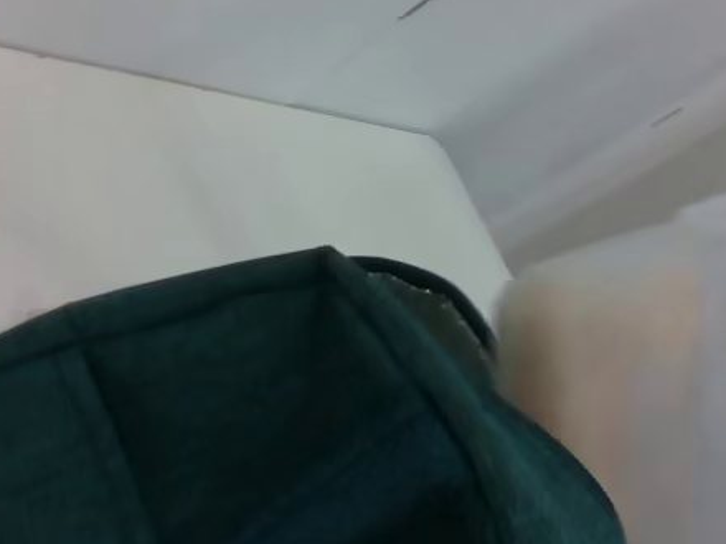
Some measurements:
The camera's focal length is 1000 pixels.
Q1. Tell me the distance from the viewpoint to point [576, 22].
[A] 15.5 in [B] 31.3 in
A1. B

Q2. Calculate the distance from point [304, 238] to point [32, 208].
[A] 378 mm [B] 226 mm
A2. B

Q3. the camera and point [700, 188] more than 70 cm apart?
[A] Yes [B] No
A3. A

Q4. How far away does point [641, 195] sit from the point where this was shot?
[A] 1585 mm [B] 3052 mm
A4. A

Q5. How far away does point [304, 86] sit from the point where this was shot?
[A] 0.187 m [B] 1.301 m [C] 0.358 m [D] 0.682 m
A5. D

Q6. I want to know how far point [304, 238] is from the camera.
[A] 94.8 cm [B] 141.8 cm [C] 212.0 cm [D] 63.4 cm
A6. D

